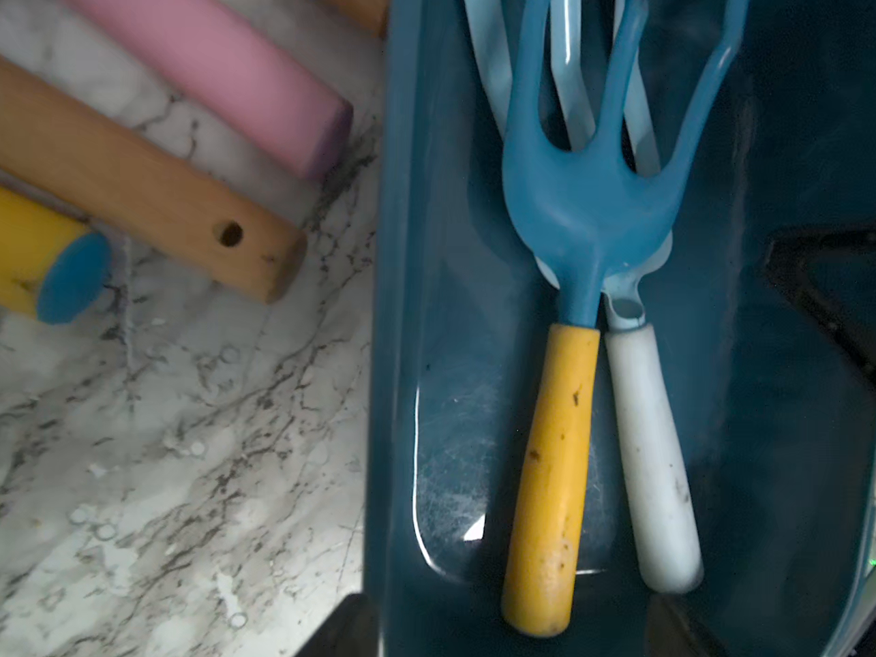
In the approach direction, what's the distance between the fingertips and the yellow handle at pixel 551,486? -> About 0.053 m
Looking at this photo, what's the depth of the white handle at pixel 650,434? -> About 0.162 m
Do we move right or left to line up with the white handle at pixel 650,434? -> Right
